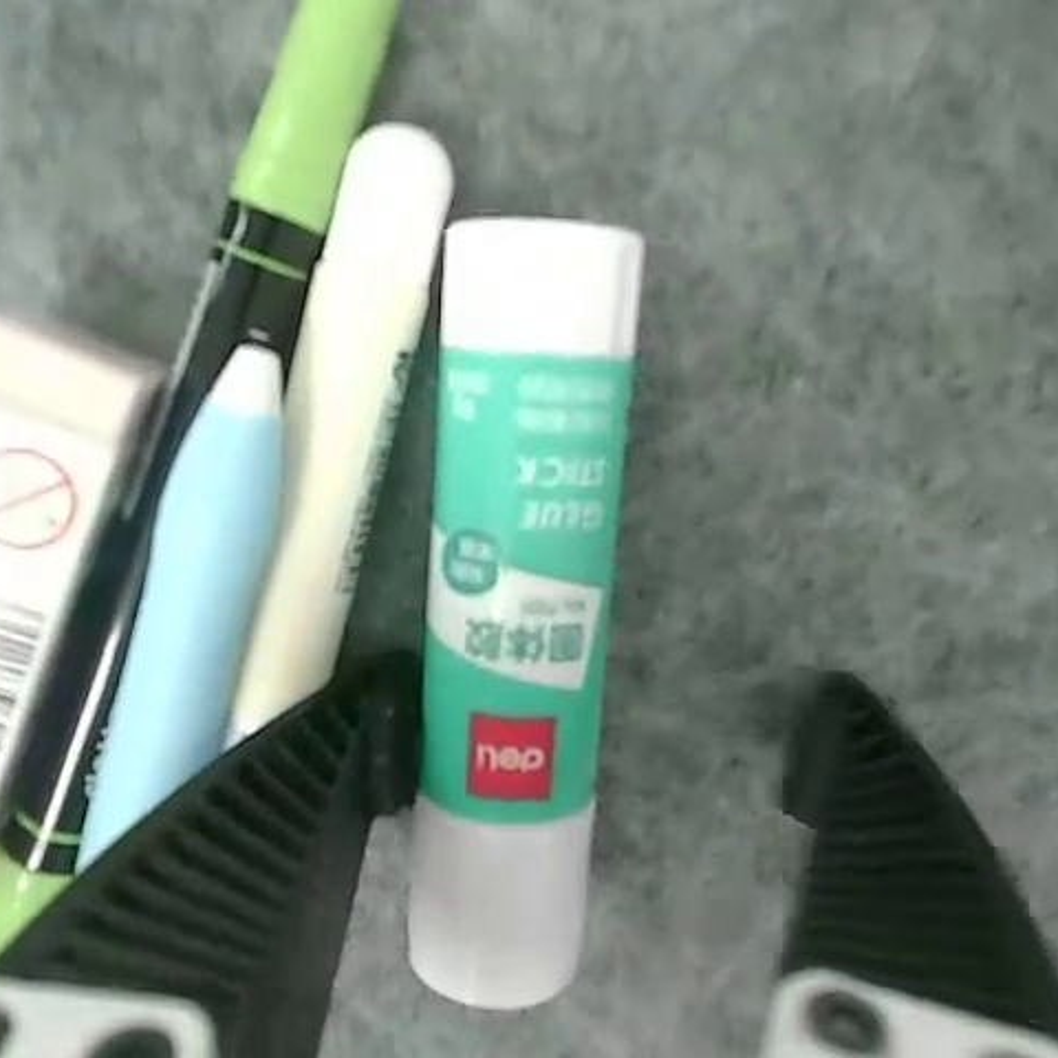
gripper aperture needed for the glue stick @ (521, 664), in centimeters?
2.0 cm

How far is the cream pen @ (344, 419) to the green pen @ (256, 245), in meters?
0.021 m

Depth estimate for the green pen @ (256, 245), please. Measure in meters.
0.106 m

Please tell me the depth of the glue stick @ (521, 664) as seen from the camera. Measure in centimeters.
10.8 cm

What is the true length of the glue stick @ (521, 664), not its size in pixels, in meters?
0.088 m

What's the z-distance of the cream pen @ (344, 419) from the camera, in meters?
0.109 m

